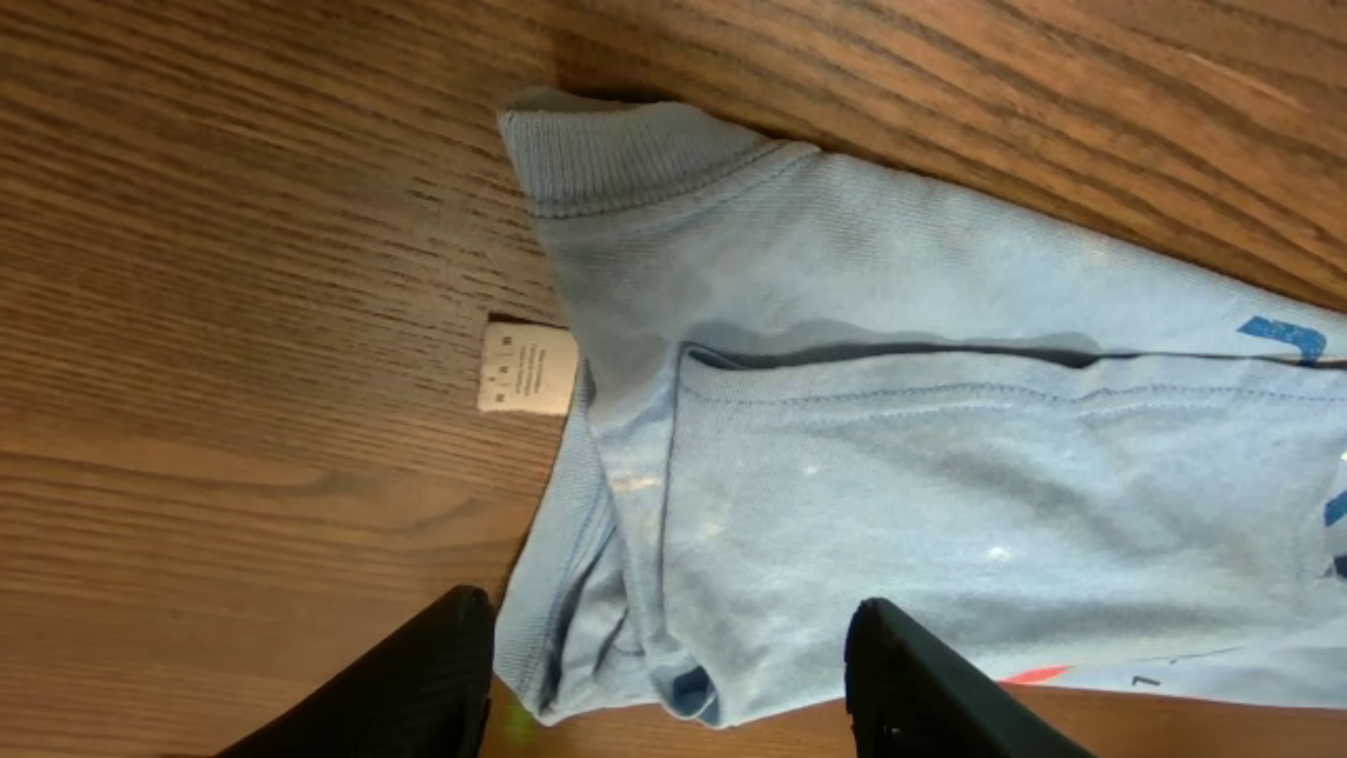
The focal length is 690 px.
Q: open gripper how much for the small white tag @ x=531, y=354 in centimetres? A rough figure will do.
A: Approx. 2 centimeters.
